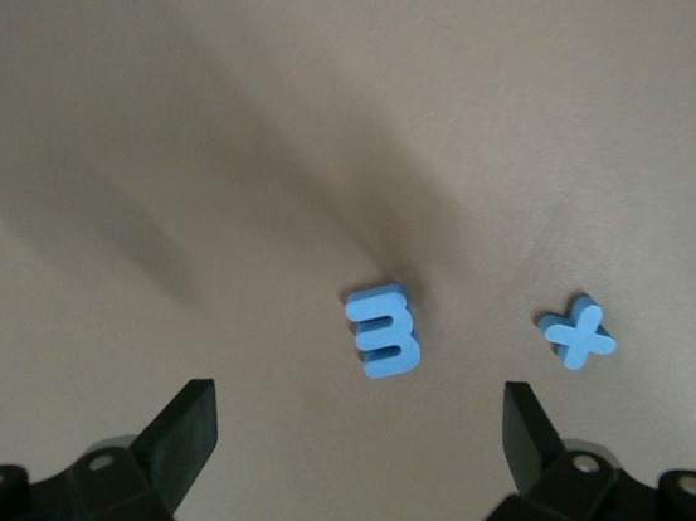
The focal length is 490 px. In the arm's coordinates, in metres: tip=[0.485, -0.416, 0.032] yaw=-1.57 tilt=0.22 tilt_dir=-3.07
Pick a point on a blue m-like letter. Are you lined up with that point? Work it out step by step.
Blue m-like letter: pixel (387, 330)
Where the gripper would land: (363, 353)
Offset right in the picture ≈ 0.010 m
Offset up in the picture ≈ 0.011 m
Picture right, in the arm's axes = (cos(yaw), sin(yaw)) = (cos(-1.57), sin(-1.57)) = (0.001, -1.000)
Picture up, in the arm's axes = (-sin(yaw), cos(yaw)) = (1.000, 0.001)
Move = offset right × picture right + offset up × picture up = 0.010 × (0.001, -1.000) + 0.011 × (1.000, 0.001) = (0.011, -0.010) m
Goal = tip + move = (0.485, -0.416) + (0.011, -0.010) = (0.496, -0.426) m
Distance to move = √(0.011² + (-0.010)²) = 0.015 m
Lined up (within 0.02 m)? 0.015 < 0.02, so yes
